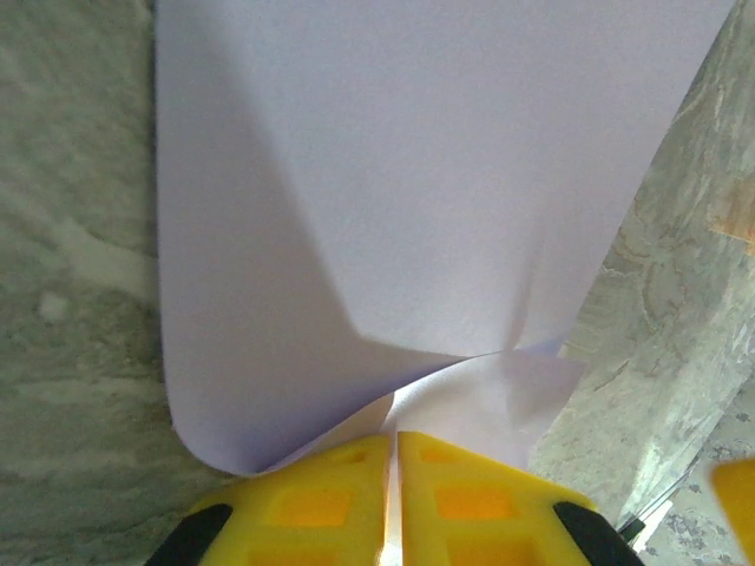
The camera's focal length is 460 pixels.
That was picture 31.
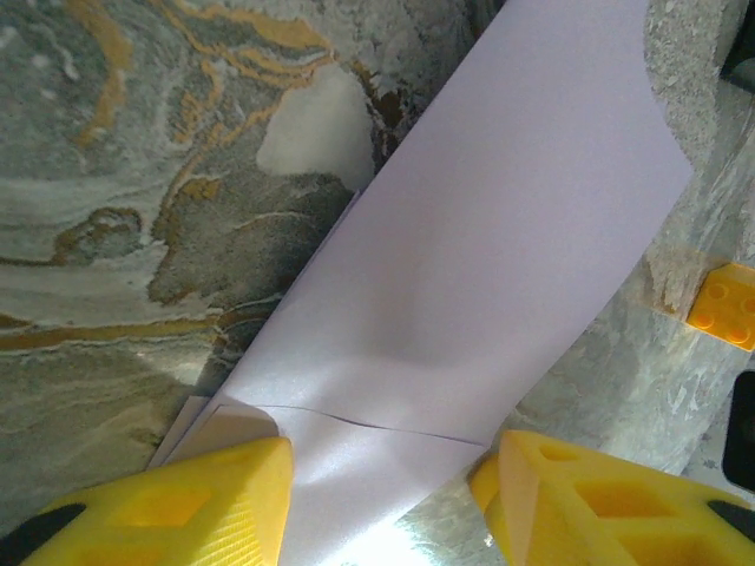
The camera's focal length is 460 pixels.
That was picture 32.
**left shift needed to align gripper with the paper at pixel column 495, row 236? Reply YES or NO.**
NO

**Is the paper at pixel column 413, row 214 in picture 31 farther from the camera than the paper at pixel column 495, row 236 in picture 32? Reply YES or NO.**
NO

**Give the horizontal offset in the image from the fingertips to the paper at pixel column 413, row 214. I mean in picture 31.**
Right 0.3 centimetres

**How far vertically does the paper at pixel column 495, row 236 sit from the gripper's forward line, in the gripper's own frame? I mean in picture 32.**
Up 3.7 centimetres

